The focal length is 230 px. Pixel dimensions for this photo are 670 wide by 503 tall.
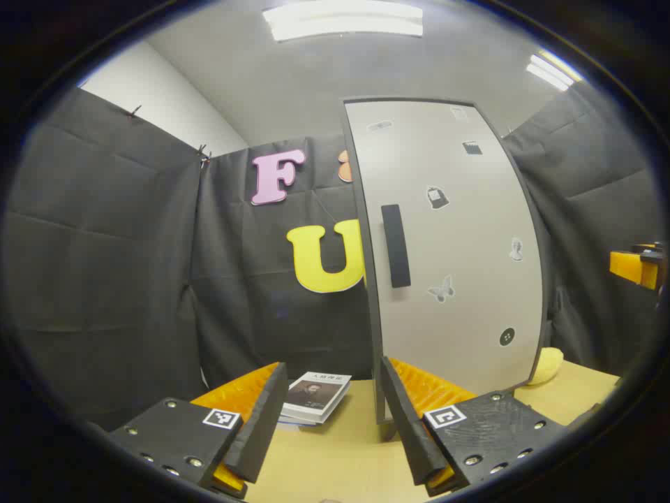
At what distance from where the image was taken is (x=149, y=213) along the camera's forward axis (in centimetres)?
73.9

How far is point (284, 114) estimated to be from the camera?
7.055 ft

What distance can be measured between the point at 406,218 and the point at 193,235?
106.1 cm

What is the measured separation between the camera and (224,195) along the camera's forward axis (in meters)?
1.079

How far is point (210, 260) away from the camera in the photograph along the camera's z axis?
963 mm

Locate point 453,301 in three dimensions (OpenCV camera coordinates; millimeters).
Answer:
(218, 103, 357)

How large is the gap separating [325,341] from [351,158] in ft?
2.705

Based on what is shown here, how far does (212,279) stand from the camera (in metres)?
0.942

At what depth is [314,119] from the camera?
7.427 ft

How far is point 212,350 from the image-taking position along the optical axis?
2.890 feet

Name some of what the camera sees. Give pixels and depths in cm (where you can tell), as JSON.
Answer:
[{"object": "table", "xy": [347, 454]}, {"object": "cabinet", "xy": [451, 244], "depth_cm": 37.3}]

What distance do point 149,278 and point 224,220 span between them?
0.515 metres

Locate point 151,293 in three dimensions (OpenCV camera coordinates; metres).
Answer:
(-0.771, 0.201, 0.683)

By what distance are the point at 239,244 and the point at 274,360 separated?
662mm

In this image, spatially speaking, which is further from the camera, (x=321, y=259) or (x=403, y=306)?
(x=321, y=259)

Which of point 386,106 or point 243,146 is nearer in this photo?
point 386,106

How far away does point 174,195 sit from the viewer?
0.897 m

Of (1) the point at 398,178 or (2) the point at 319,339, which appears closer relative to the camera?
(1) the point at 398,178
